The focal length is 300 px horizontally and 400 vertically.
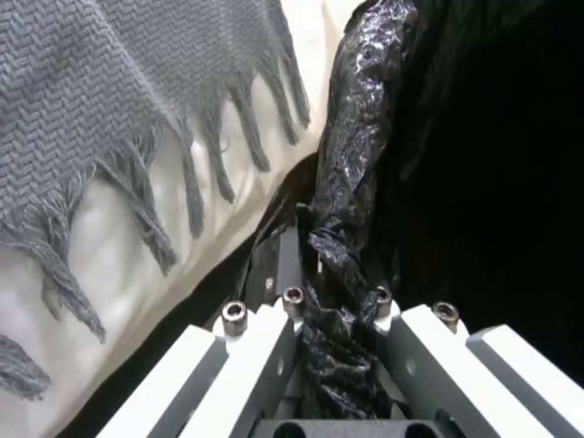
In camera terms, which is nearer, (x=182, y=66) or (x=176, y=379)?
(x=176, y=379)

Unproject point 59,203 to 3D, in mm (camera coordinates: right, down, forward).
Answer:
(-178, -10, 223)

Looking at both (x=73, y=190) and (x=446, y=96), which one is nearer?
(x=446, y=96)

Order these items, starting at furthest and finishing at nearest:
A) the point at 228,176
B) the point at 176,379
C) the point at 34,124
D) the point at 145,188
the point at 228,176 > the point at 145,188 > the point at 34,124 > the point at 176,379

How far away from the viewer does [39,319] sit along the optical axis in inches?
8.69

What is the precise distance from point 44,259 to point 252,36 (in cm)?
26.8

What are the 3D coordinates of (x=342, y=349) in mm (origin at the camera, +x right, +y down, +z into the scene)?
(16, 33, 101)

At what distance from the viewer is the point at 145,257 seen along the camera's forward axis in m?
0.280

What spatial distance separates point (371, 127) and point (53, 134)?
0.237 m

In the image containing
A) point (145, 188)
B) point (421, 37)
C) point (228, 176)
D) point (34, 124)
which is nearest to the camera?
point (421, 37)

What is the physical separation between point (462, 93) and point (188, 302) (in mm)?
354

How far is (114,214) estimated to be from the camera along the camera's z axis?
0.258 meters

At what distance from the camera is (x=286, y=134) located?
1.314ft

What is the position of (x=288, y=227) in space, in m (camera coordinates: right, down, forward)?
(-0.003, 0.002, 0.133)

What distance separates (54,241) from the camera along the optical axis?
219 mm

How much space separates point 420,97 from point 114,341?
0.288m

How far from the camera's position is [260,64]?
0.366 meters

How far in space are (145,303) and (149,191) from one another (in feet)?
0.277

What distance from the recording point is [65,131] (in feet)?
0.750

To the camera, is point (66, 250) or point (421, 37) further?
point (66, 250)

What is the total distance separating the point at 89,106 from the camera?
24.0 centimetres

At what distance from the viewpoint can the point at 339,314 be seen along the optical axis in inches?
4.04
